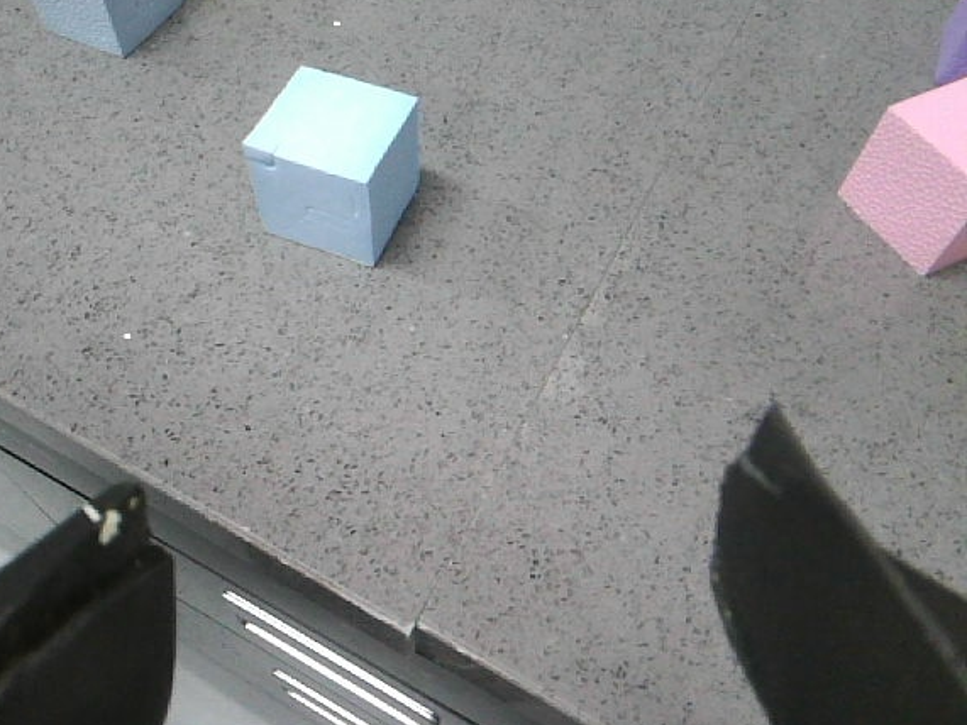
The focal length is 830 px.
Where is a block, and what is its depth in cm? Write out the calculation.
Position in the image: (332, 158)
Opposite edges: (304, 242), (357, 81)
Size in the image = sqrt((357 - 304)^2 + (242 - 81)^2) = 169 px
True size: about 8.0 cm
Distance from the camera = focal length * true size / size in the image = 830 * 8.0 / 169 = 39.3 cm
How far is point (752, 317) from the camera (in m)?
0.389
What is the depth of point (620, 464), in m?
0.346
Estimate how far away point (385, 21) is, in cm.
51.4
